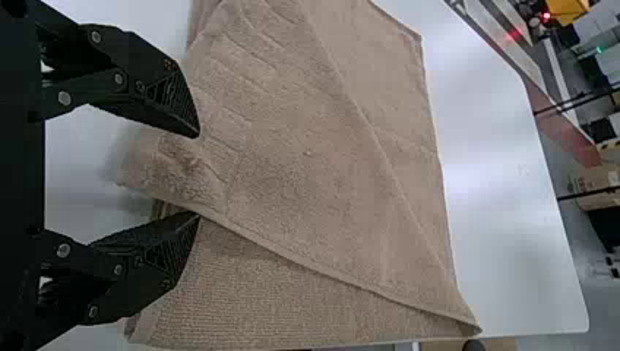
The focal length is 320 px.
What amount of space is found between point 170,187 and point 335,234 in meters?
0.136

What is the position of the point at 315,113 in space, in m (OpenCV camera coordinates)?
(0.005, -0.056, 0.293)

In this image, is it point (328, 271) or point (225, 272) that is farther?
point (328, 271)

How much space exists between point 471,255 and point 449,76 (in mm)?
299

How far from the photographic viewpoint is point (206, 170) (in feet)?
0.704

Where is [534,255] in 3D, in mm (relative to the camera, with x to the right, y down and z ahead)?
(384, 139, 537)

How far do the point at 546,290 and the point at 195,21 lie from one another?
0.640 meters

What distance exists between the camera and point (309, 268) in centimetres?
24.5

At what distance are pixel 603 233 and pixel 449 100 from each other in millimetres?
4610

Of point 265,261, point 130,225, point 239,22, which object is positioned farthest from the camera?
point 239,22

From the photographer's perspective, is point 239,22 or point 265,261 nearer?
point 265,261

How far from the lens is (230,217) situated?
0.218 m

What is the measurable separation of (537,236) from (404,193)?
382mm

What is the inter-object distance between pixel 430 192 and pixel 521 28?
18.992 feet

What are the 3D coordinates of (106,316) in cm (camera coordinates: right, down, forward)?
(-7.6, 5.3, 11.6)

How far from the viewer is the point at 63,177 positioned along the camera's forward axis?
17.9 cm

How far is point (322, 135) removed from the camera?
290 millimetres

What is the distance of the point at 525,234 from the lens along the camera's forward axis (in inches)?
21.29

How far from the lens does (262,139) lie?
25.2 centimetres

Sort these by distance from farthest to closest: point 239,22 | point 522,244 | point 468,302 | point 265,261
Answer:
1. point 522,244
2. point 468,302
3. point 239,22
4. point 265,261

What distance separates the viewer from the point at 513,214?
53.5 cm

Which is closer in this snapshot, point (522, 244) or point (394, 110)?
point (394, 110)

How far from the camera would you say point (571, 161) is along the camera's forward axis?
13.389 feet
